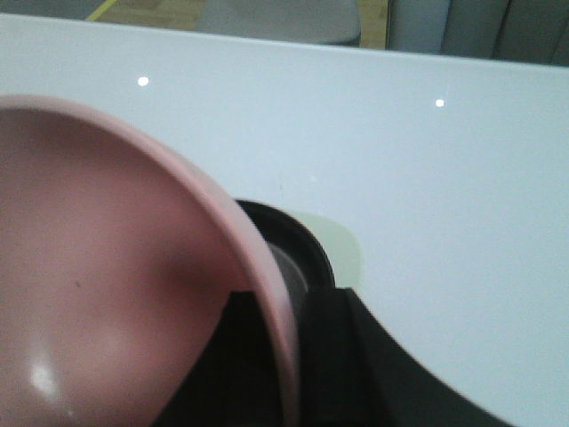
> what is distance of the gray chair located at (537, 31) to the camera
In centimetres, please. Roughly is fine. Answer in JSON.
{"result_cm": 91}
